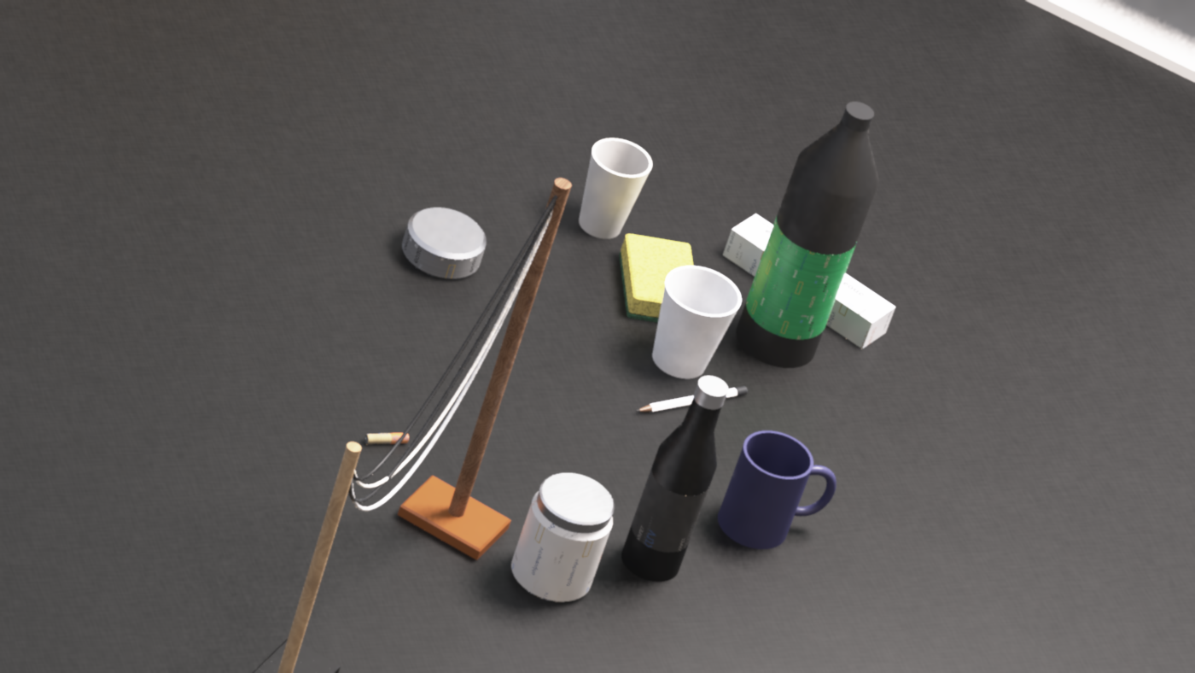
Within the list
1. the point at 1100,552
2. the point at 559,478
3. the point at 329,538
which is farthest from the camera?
the point at 1100,552

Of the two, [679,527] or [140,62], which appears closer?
[679,527]

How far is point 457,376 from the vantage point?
4.658 m

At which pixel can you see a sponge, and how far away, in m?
(649, 272), 5.270 m

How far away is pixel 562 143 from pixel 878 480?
58.3 centimetres

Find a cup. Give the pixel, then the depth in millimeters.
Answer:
(612, 186), 5295 millimeters

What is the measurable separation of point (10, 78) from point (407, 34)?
0.491 meters

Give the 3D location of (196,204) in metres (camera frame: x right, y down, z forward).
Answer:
(-0.420, -0.138, 5.205)

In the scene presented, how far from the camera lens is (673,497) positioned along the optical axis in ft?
15.935

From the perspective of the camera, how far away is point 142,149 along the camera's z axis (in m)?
5.254

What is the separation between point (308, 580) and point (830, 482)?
678mm

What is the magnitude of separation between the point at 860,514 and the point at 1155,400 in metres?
0.457

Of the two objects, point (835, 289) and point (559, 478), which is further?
point (835, 289)

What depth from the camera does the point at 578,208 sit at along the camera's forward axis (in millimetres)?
5378

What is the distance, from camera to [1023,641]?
5003 mm

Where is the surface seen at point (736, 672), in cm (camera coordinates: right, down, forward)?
(13.5, 32.8, 484.9)

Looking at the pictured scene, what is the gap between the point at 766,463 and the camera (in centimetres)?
502.7

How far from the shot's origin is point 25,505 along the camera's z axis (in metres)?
4.765

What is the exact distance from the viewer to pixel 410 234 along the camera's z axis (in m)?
5.210
